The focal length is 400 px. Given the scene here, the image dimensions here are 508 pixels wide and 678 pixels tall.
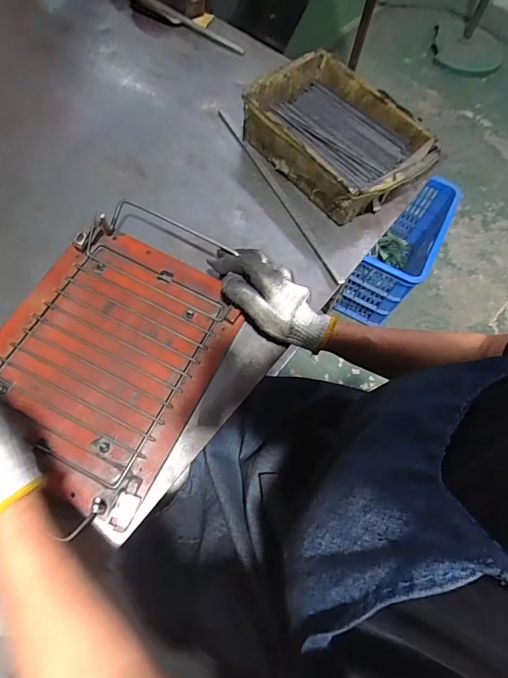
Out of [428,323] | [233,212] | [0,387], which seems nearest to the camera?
[0,387]

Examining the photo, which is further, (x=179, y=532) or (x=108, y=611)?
(x=179, y=532)

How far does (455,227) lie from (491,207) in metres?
0.218

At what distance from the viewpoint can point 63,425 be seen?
433 millimetres

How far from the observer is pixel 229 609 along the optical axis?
44.1 cm

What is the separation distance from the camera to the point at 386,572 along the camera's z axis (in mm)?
200

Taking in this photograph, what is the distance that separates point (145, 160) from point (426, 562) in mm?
602

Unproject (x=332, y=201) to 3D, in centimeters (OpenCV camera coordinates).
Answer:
(11.1, -19.3, 56.1)

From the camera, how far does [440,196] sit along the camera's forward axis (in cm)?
122.7

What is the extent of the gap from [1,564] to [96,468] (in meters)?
0.139

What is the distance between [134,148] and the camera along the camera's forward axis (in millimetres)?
600

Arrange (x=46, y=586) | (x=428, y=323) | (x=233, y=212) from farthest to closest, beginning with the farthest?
(x=428, y=323) → (x=233, y=212) → (x=46, y=586)

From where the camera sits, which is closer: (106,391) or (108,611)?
(108,611)

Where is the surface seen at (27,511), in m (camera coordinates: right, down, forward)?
(-0.176, 0.134, 0.310)

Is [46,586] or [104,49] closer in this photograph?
[46,586]

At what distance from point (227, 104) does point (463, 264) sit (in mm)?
1137

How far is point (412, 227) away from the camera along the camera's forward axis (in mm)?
1349

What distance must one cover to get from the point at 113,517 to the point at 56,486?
7.2cm

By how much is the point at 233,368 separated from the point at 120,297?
165 millimetres

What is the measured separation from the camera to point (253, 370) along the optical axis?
498 mm

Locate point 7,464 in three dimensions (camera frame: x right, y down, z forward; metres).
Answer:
(-0.199, 0.102, 0.323)

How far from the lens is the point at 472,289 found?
142.0 cm

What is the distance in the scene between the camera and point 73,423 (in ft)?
1.428
